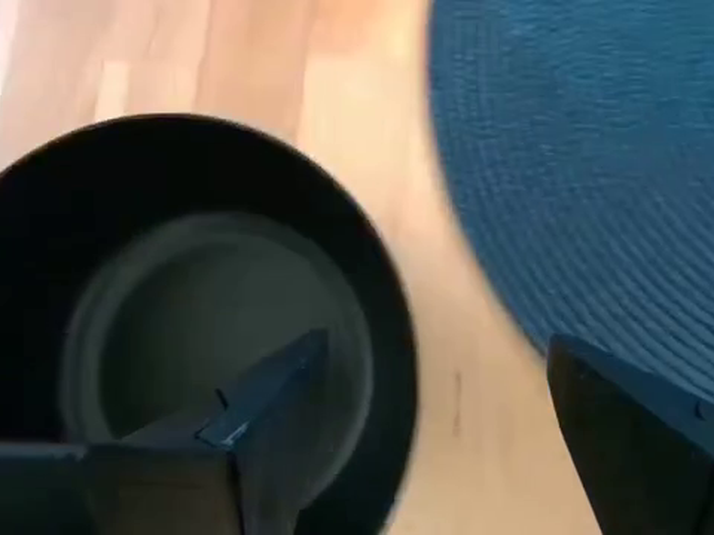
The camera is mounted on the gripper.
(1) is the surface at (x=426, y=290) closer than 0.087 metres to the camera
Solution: no
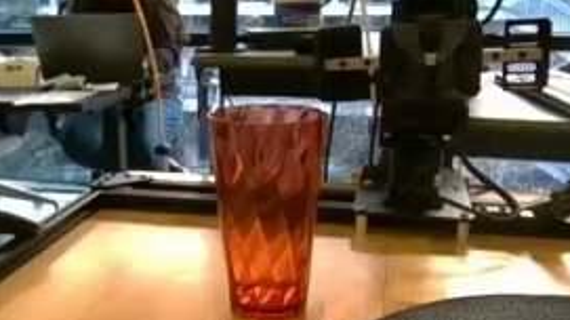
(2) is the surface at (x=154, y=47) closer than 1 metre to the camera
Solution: no
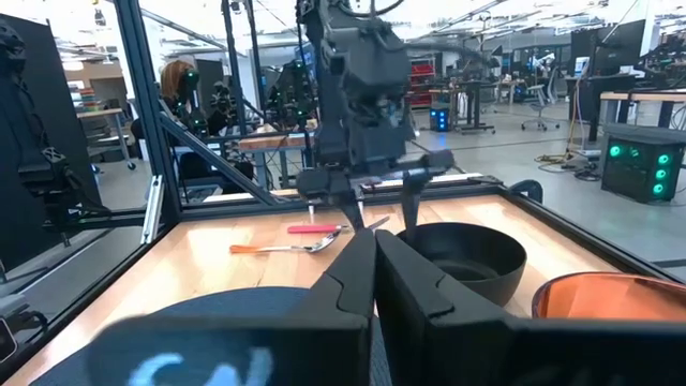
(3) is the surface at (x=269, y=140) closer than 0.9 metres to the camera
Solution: no
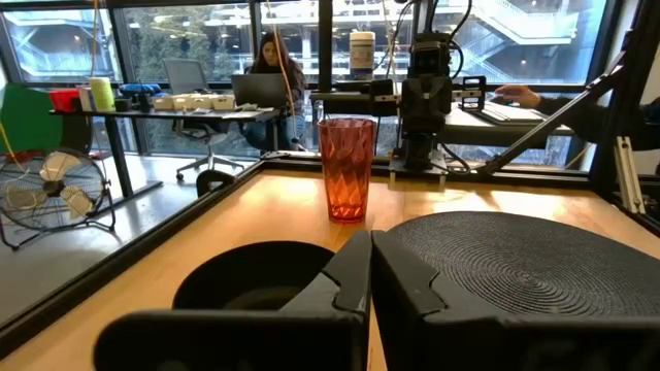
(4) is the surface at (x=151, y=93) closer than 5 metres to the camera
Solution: yes
